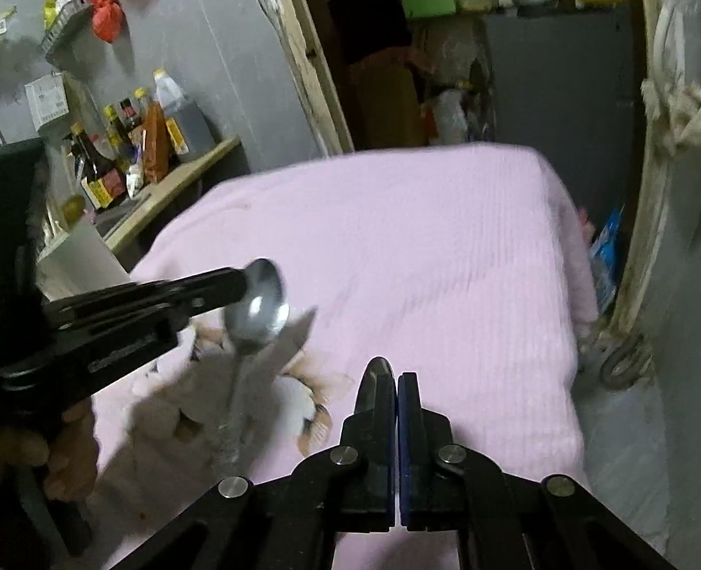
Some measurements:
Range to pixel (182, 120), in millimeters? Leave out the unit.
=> 682
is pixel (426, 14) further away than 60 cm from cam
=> yes
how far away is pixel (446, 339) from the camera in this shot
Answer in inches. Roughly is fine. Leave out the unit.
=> 7
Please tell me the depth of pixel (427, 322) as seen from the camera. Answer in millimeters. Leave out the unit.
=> 203
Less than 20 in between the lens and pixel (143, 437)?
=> yes
